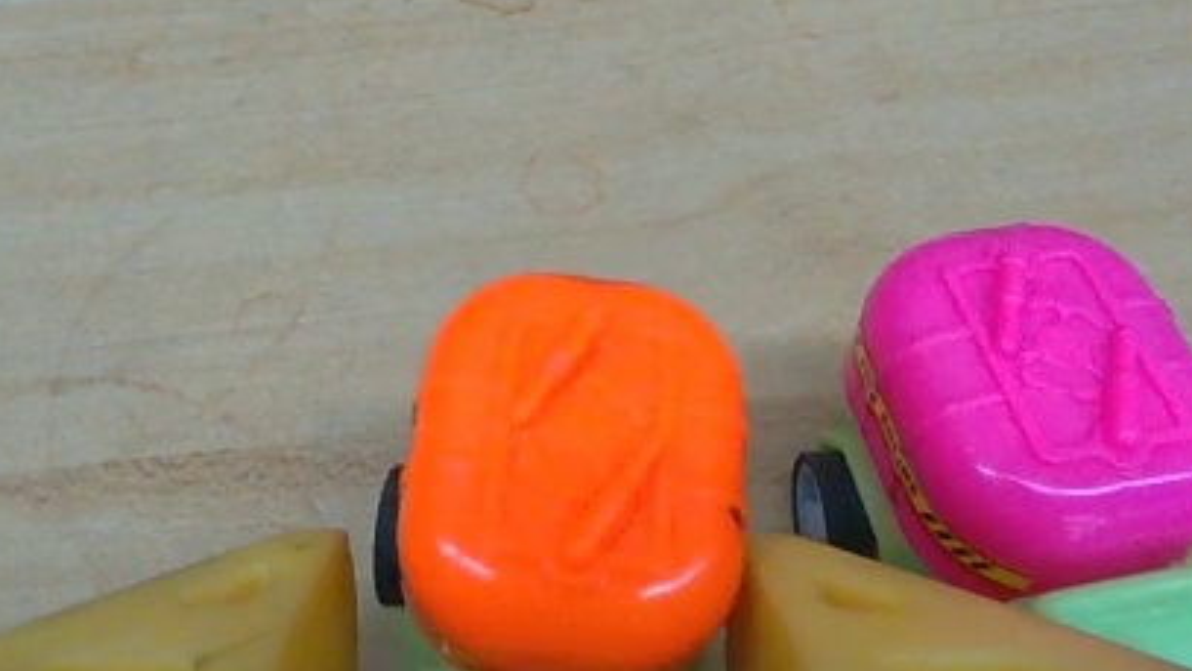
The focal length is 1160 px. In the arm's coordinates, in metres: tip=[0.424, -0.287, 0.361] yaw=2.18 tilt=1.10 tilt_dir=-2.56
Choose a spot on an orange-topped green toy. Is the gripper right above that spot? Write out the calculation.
Orange-topped green toy: at (575, 467)
Spot straight below the gripper: (541, 587)
Gap right in the picture ~ 0.001 m
Gap up in the picture ~ 0.003 m
Picture right, in the arm's axes = (cos(yaw), sin(yaw)) = (cos(2.18), sin(2.18)) = (-0.572, 0.820)
Picture up, in the arm's axes = (-sin(yaw), cos(yaw)) = (-0.820, -0.572)
Move = gap right * picture right + gap up * picture up = 0.001 * (-0.572, 0.820) + 0.003 * (-0.820, -0.572) = (-0.003, -0.001) m
Target = tip + move = (0.424, -0.287) + (-0.003, -0.001) = (0.421, -0.288) m
Length of the move = sqrt((-0.003)**2 + (-0.001)**2) = 0.003 m
Lined up (within 0.02 m)? 0.003 < 0.02, so yes
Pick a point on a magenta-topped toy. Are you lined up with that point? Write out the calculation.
Magenta-topped toy: at (1044, 408)
Spot straight below the gripper: (541, 587)
Gap right in the picture ~ 0.037 m
Gap up in the picture ~ 0.009 m
Picture right, in the arm's axes = (cos(yaw), sin(yaw)) = (cos(2.18), sin(2.18)) = (-0.572, 0.820)
Picture up, in the arm's axes = (-sin(yaw), cos(yaw)) = (-0.820, -0.572)
Move = gap right * picture right + gap up * picture up = 0.037 * (-0.572, 0.820) + 0.009 * (-0.820, -0.572) = (-0.029, 0.025) m
Target = tip + move = (0.424, -0.287) + (-0.029, 0.025) = (0.395, -0.262) m
Length of the move = sqrt((-0.029)**2 + 0.025**2) = 0.038 m
Lined up (within 0.02 m)? 0.038 >= 0.02, so no
